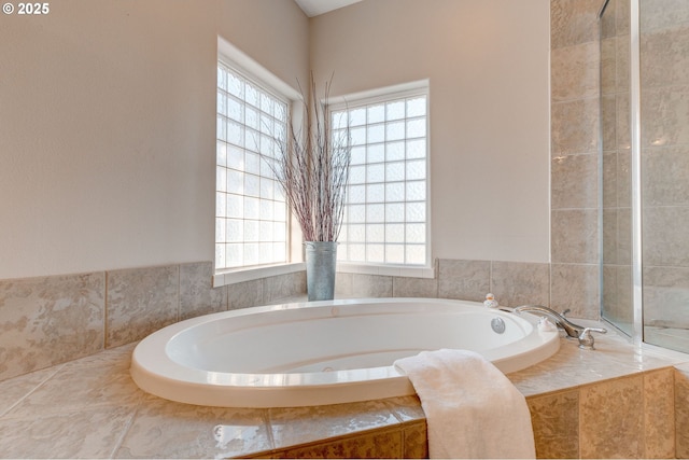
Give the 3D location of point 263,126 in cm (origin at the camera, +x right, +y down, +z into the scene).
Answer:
(-60, -76, 234)

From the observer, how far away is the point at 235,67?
2.04 meters

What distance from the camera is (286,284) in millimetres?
2332

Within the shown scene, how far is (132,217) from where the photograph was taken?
133 cm

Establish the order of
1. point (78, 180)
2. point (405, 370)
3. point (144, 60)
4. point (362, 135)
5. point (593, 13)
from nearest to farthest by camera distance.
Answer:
point (405, 370) < point (78, 180) < point (144, 60) < point (593, 13) < point (362, 135)

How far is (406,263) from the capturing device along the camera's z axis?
236 centimetres

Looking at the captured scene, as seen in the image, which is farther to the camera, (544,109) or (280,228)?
(280,228)

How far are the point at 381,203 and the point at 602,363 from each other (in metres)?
1.64

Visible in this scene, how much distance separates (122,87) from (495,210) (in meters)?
2.05

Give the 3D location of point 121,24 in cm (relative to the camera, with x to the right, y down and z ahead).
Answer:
(-92, -85, 130)

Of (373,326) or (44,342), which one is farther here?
(373,326)

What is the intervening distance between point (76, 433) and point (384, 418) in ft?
2.31

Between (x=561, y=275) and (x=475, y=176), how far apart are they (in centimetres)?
77

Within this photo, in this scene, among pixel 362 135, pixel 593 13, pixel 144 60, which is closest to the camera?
pixel 144 60

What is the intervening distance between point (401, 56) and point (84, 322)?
7.80ft

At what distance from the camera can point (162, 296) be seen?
4.73 feet

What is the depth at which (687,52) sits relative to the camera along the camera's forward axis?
1.67 meters

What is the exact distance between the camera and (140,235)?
136 centimetres

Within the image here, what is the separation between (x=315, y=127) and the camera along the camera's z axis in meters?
2.58

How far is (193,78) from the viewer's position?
1614 millimetres

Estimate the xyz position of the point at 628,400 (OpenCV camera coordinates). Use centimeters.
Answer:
(92, 55, 103)

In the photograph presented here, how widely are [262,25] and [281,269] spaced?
5.45 ft

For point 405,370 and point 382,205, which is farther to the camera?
point 382,205
